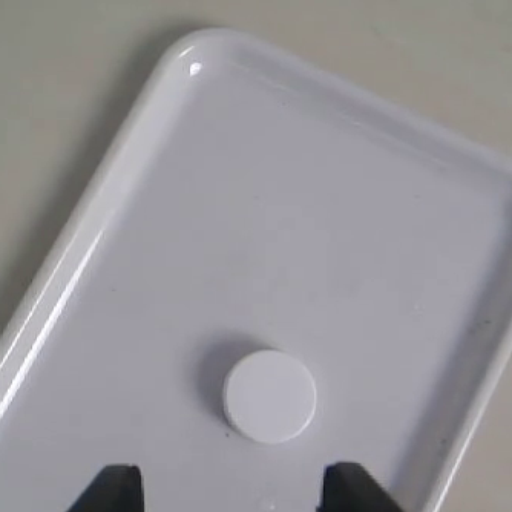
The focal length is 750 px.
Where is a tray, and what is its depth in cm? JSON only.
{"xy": [267, 206], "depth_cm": 34.4}
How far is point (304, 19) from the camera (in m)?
0.361
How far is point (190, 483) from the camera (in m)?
0.324
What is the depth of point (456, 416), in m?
0.324
